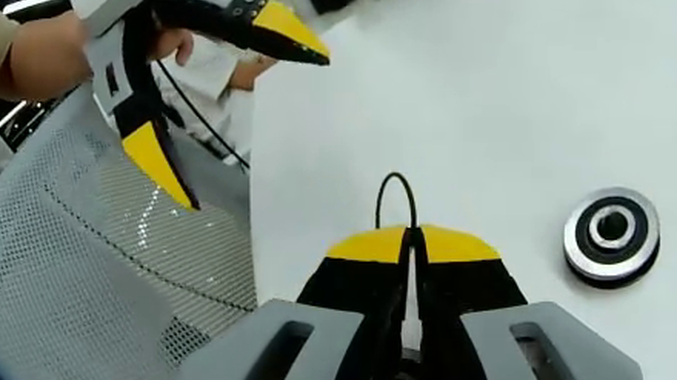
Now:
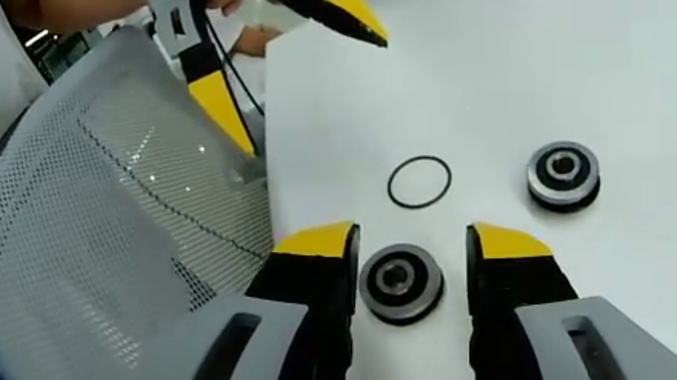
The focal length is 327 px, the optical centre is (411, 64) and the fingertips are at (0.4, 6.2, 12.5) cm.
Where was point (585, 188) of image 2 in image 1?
[641, 255]
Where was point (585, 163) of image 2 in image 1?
[641, 219]
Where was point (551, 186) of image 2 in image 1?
[597, 259]
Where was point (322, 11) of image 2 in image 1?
[255, 38]
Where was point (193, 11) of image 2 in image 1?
[126, 64]
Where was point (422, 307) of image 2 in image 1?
out of view
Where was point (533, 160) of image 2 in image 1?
[570, 221]
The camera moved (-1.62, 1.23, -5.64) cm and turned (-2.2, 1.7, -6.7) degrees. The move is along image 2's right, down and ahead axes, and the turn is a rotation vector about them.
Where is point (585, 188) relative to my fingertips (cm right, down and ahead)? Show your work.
Same point in image 1: (641, 255)
Lens distortion: too large to triangulate
Depth by eye ≈ 14.6 cm
Right of the camera ≈ 9.2 cm
Down from the camera ≈ 6.5 cm
From the fingertips = (right, down, depth) − fingertips = (9.2, 6.5, 14.6) − (0.4, 6.2, 12.5) = (8.8, 0.3, 2.1) cm
Would closing now pinch that exact spot? no
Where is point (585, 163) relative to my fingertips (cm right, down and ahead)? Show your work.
Same point in image 1: (641, 219)
Lens distortion: too large to triangulate
Depth by eye ≈ 15.6 cm
Right of the camera ≈ 9.6 cm
Down from the camera ≈ 5.5 cm
From the fingertips = (right, down, depth) − fingertips = (9.6, 5.5, 15.6) − (0.4, 6.2, 12.5) = (9.2, -0.7, 3.1) cm
Would closing now pinch that exact spot? no
